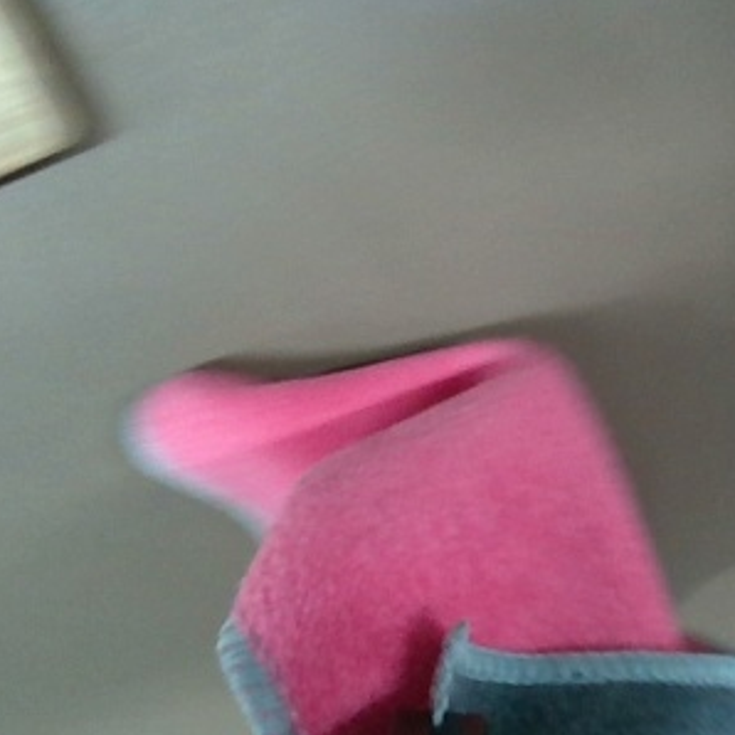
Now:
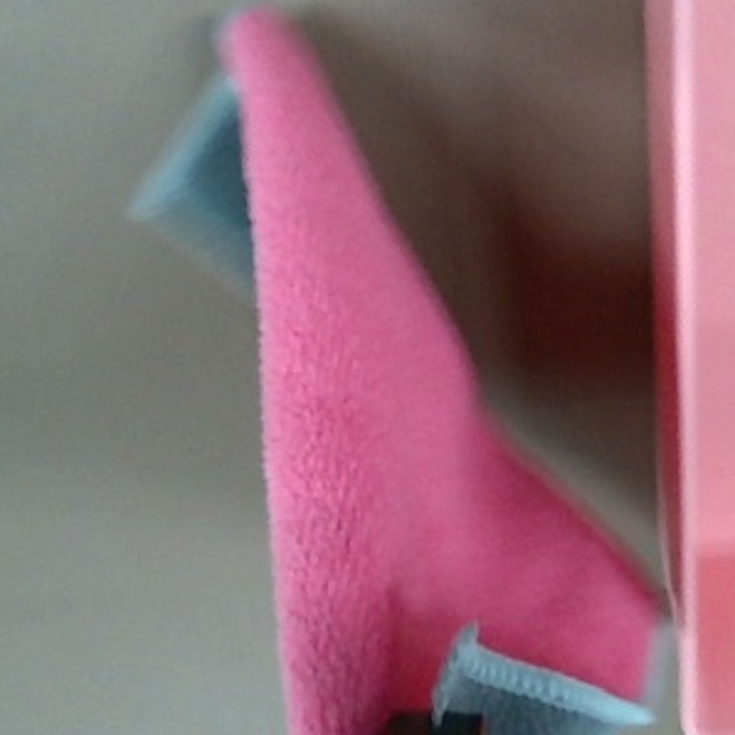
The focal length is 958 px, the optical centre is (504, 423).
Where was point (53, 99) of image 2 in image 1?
[400, 290]
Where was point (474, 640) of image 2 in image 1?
moved
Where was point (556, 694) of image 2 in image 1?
moved
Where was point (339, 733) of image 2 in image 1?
moved
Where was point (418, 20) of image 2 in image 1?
out of view
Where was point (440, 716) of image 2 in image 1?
on the gripper
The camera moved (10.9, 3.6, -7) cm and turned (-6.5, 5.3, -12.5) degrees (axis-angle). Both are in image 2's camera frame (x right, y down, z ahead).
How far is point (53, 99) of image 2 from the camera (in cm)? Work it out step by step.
In image 1: (400, 290)
Lens distortion: small
Without the rotation = (400, 290) rotated by (6.5, -5.3, 12.5) degrees = (351, 145)
Shift in x = 351 - 53 = 298 px
Pixels from centre = 351 - 504 = -153 px
Depth = (focal length × move right - pixels from centre × move ahead) / shift = (958 × 10.9 - (-153) × (-7)) / 298 = (10442.2 - 1071) / 298 = 9371.2 / 298 = 31.4 cm
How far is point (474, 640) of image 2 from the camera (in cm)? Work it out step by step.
In image 1: it moved, so can't triangulate
Depth ≈ 17.1 cm
